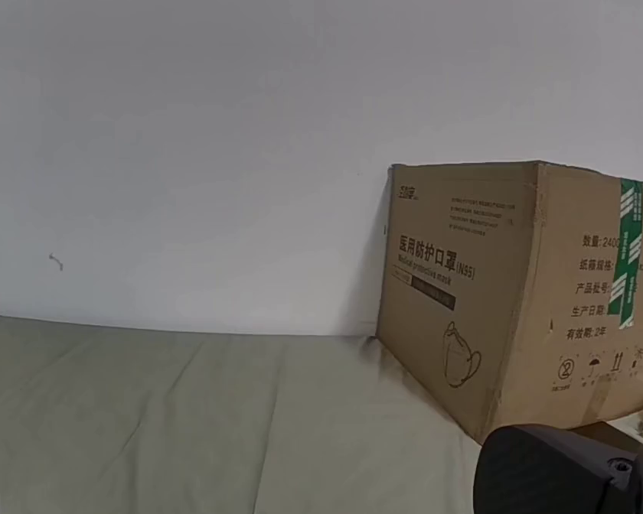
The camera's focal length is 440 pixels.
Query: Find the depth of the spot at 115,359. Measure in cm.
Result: 87.1 cm.
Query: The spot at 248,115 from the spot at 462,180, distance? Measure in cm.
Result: 56.5 cm.
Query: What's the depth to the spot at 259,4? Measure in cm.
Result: 102.4 cm.
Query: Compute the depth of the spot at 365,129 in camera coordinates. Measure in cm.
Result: 116.2 cm.
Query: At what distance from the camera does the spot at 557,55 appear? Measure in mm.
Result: 1289 mm.
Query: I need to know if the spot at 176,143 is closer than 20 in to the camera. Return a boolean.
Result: False
